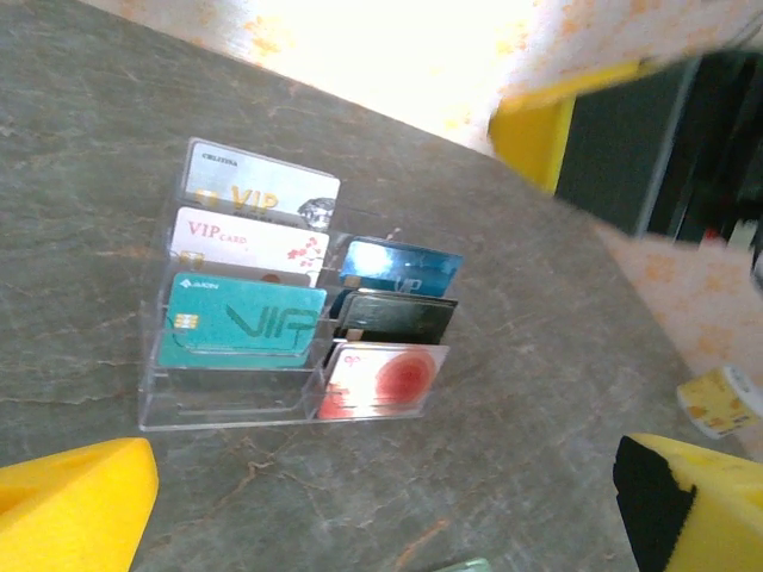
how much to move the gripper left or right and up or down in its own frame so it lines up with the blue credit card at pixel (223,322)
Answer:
left: 8.7 cm, down: 5.7 cm
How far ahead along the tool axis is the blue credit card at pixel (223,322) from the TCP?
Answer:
15.2 cm
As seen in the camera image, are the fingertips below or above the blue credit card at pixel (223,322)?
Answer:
below
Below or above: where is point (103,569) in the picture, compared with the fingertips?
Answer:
below
